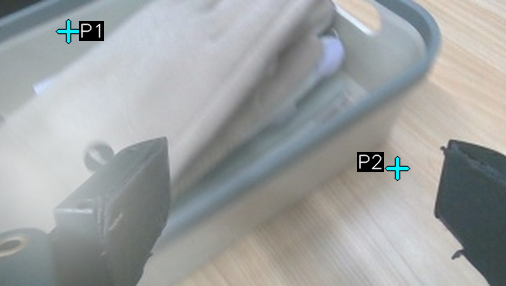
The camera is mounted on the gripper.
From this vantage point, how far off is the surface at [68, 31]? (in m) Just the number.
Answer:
0.259
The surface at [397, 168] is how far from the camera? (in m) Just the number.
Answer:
0.245
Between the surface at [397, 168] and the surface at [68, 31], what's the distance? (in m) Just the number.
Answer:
0.251
